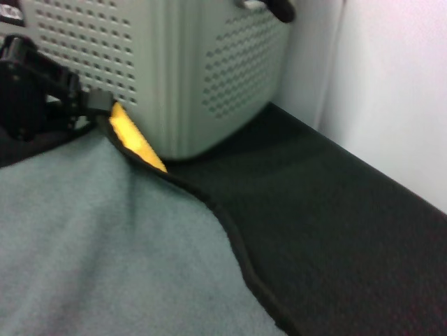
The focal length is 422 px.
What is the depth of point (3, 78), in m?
0.284
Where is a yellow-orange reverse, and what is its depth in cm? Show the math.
Position in the image: (133, 140)
Endpoints: (125, 148), (143, 136)
Apparent size = √((143 - 125)² + (148 - 136)²) = 22 px
Real size ≈ 1.7 cm
Depth = focal length · real size / apparent size = 422 · 1.7 / 22 = 32.6 cm
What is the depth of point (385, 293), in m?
0.276
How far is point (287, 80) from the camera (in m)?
0.520
